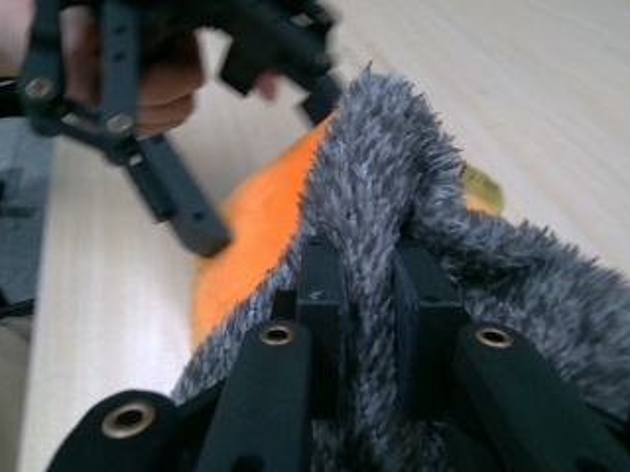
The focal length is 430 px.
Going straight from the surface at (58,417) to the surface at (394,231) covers 0.200 m.
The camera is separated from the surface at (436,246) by 0.091 m.
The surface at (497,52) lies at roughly 0.394 m from the camera.
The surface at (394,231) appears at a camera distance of 0.085 m.
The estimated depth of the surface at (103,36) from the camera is 0.136 m.
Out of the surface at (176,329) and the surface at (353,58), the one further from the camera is the surface at (353,58).
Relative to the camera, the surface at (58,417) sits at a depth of 0.201 m.
